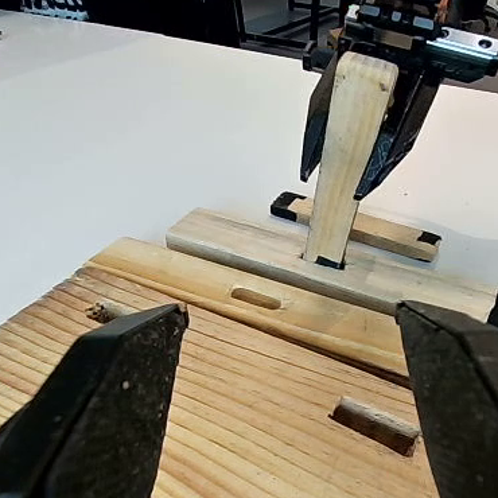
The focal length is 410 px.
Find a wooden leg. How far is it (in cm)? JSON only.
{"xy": [365, 80], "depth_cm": 18.3}
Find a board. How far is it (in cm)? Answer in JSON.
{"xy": [272, 493], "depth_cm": 15.0}
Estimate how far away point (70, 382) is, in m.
0.06
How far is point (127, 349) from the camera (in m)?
0.07
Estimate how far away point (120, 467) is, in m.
0.07
